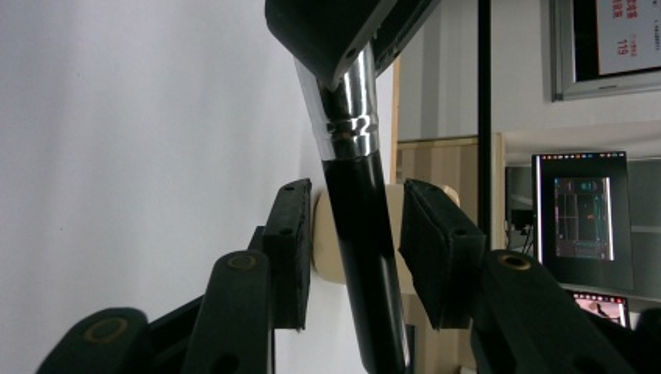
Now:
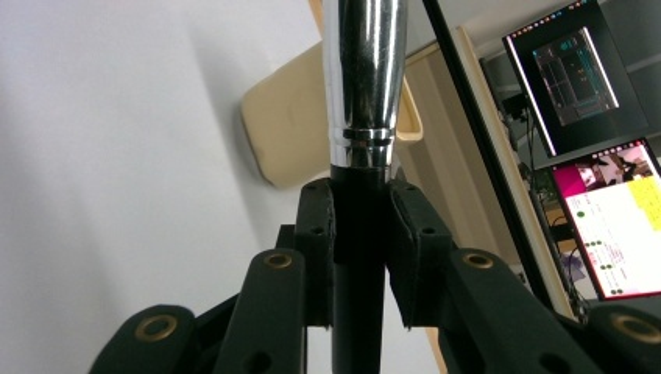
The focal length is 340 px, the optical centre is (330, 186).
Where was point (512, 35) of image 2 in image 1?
[542, 156]
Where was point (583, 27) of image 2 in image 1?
[607, 177]
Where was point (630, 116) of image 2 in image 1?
[620, 273]
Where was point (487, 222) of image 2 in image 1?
hidden
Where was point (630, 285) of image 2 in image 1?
out of view
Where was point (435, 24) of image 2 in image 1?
[482, 123]
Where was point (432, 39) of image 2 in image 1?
[473, 134]
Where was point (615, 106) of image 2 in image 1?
[609, 258]
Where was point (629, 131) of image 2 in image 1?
[613, 286]
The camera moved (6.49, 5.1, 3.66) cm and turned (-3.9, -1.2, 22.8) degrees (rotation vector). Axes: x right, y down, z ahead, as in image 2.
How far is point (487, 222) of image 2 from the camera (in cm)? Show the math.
Match in image 1: hidden, so can't triangulate
Depth ≈ 132.5 cm
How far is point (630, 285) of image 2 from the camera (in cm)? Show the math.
Match in image 1: out of view, so can't triangulate
Depth ≈ 133.4 cm
